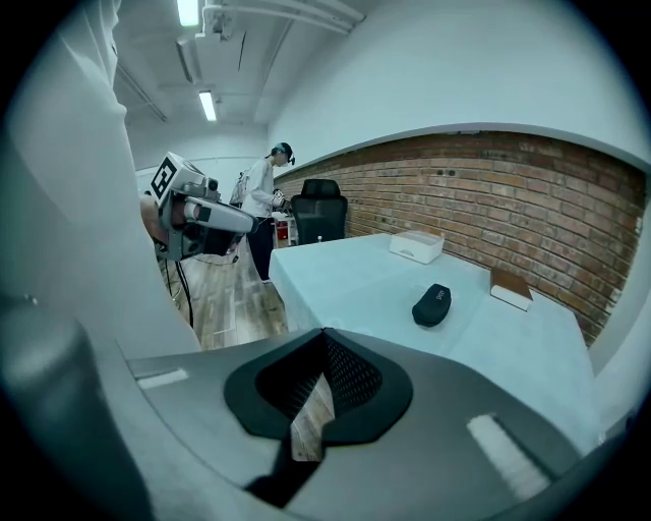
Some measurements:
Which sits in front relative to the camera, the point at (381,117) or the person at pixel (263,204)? the point at (381,117)
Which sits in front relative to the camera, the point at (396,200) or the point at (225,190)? the point at (396,200)
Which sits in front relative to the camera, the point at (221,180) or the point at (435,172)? the point at (435,172)
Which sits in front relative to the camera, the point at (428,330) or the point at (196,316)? the point at (428,330)
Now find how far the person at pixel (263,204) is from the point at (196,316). about 51.8 inches
